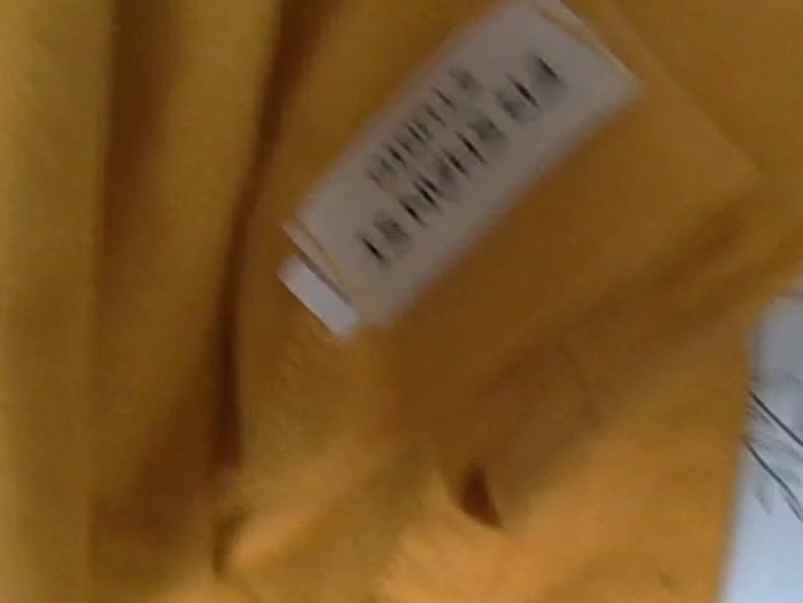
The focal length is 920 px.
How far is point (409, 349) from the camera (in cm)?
10.6
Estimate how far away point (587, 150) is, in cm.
9.5
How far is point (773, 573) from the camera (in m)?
0.130
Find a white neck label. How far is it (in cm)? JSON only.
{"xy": [461, 155], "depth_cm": 9.8}
